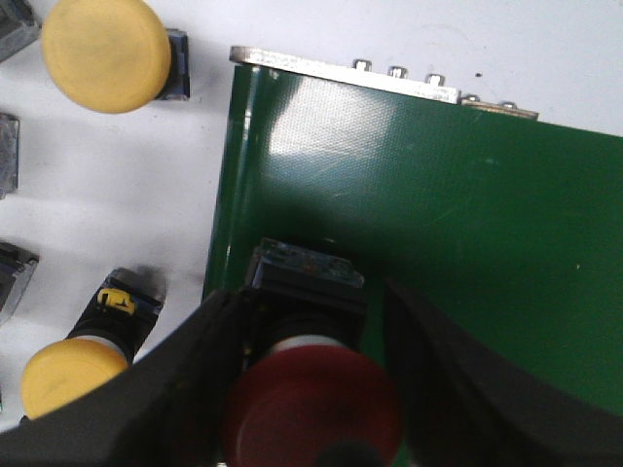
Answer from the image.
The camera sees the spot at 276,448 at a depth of 94 mm.
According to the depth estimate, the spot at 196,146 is 231 mm from the camera.
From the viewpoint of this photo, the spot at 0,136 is 204 mm away.
